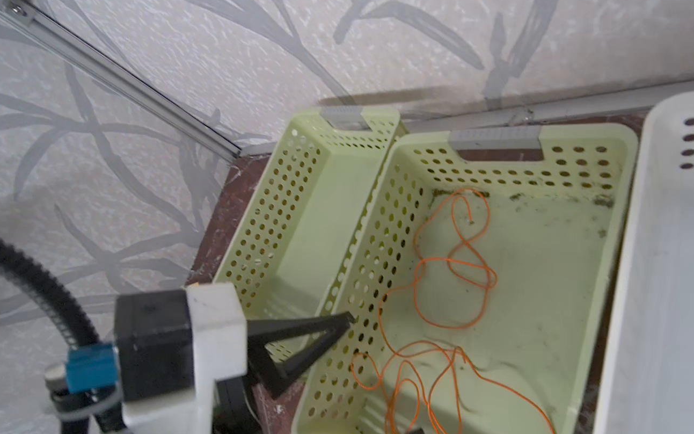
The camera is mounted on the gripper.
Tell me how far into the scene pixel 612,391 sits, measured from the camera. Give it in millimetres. 183
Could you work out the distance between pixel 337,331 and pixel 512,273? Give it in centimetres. 17.3
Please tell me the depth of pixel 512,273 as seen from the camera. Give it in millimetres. 322
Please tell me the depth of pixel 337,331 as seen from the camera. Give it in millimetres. 266
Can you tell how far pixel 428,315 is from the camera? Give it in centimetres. 36.1
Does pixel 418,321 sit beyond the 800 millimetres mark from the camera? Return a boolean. false
